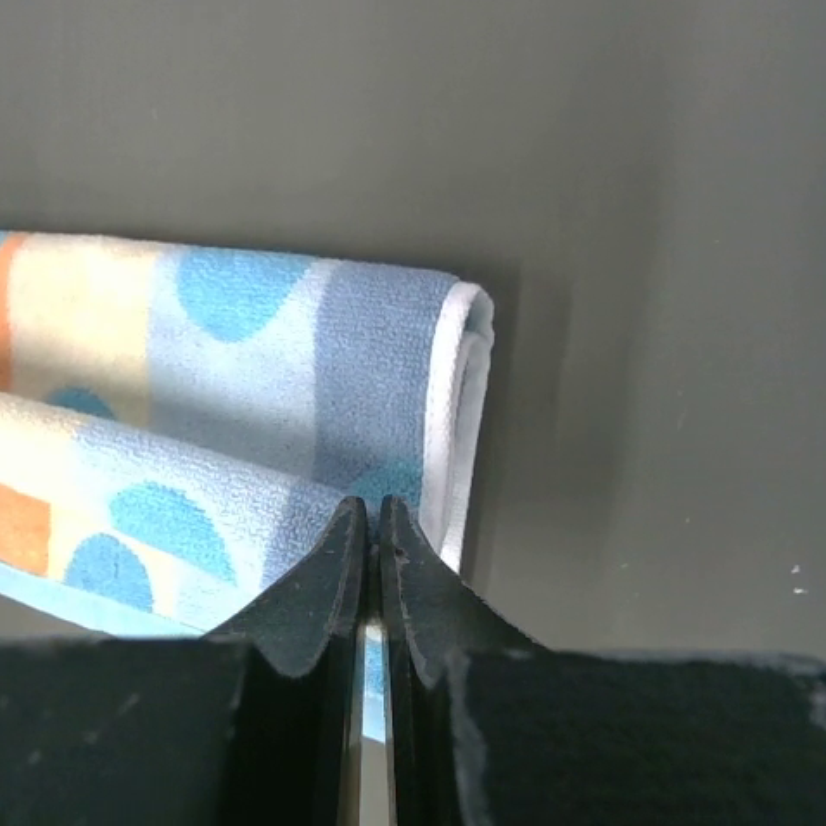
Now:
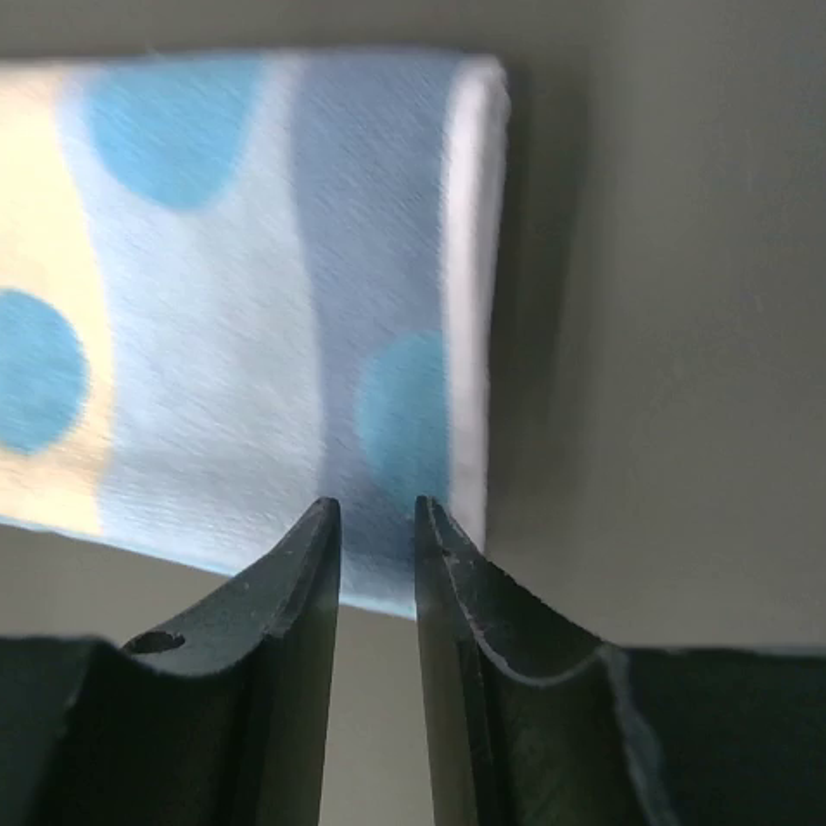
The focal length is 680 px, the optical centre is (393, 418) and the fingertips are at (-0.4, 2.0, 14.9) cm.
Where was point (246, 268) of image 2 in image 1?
[270, 393]
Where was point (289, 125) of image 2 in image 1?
[319, 300]
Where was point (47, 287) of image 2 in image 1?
[104, 380]
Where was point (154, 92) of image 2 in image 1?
[225, 265]
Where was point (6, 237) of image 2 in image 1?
[82, 341]
